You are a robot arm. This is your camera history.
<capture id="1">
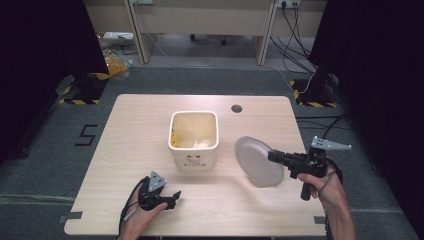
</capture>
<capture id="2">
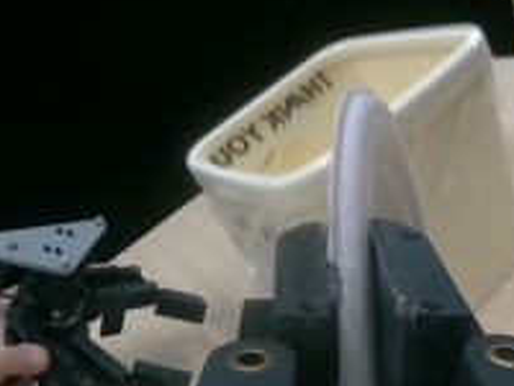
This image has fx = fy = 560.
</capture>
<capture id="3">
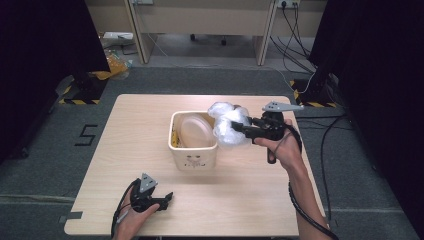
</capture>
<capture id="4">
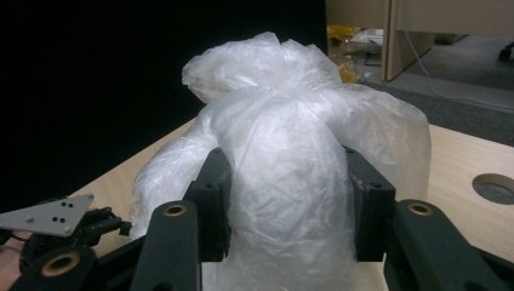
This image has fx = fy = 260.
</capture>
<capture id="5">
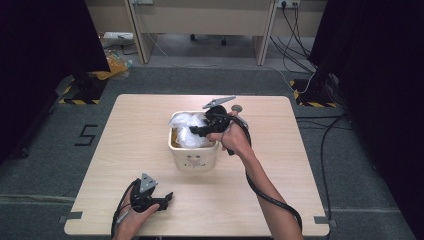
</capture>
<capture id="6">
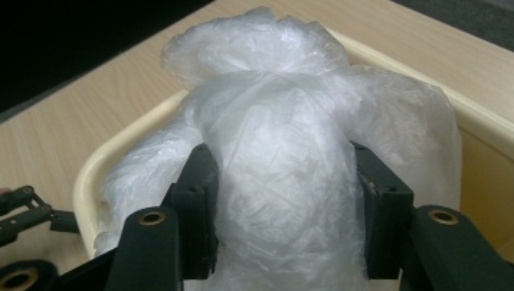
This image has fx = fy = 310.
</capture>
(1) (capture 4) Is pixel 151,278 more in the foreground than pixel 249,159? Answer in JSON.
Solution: {"estimate": true}
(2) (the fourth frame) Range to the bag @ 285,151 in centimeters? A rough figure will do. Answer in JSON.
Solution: {"estimate_cm": 8}
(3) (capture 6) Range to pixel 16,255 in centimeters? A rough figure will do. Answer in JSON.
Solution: {"estimate_cm": 29}
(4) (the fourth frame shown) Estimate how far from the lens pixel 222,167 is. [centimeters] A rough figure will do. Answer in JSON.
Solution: {"estimate_cm": 8}
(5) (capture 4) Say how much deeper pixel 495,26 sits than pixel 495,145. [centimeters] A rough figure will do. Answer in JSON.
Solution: {"estimate_cm": 80}
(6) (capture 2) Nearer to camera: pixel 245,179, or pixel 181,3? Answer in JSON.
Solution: {"estimate": "pixel 245,179"}
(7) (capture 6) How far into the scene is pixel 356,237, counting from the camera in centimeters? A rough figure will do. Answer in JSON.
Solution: {"estimate_cm": 8}
